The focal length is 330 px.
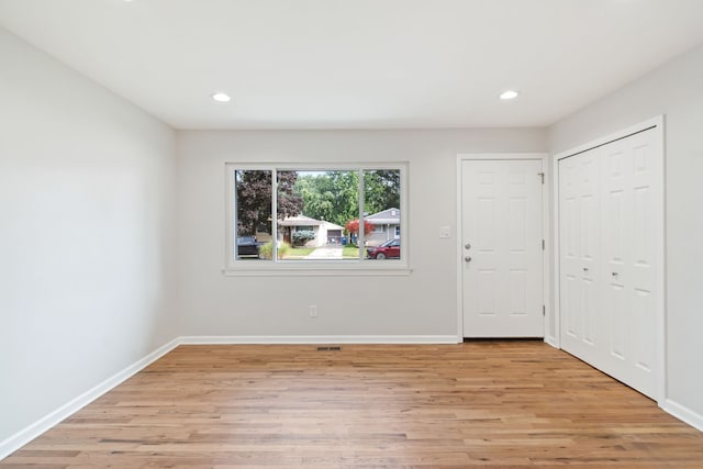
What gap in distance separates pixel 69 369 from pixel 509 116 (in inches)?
164

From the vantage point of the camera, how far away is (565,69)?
2336mm

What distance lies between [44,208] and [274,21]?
5.93 ft

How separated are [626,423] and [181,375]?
3.31 meters

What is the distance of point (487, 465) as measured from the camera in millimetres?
1750

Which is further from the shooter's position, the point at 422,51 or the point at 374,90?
the point at 374,90

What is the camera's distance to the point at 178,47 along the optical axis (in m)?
2.04

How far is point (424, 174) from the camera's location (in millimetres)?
3666

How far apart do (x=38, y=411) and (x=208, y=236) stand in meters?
1.98

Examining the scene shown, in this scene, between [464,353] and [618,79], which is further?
[464,353]

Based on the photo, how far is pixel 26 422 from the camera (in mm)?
1952

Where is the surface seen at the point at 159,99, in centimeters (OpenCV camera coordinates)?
(-162, -114, 282)

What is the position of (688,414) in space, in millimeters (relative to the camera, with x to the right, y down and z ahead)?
(2133, 1141, 2111)

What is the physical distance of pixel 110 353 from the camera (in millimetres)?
2639

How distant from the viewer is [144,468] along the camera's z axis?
1736mm

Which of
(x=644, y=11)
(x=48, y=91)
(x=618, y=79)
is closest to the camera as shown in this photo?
(x=644, y=11)

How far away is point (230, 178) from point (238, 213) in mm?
401

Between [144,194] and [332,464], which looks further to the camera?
[144,194]

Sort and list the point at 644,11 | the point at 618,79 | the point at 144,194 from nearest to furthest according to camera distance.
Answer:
1. the point at 644,11
2. the point at 618,79
3. the point at 144,194

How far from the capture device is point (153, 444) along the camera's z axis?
194 cm

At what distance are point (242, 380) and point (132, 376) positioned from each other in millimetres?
985

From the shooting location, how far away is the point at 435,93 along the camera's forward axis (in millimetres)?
2719

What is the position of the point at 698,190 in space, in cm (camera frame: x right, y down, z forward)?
(214, -27, 206)
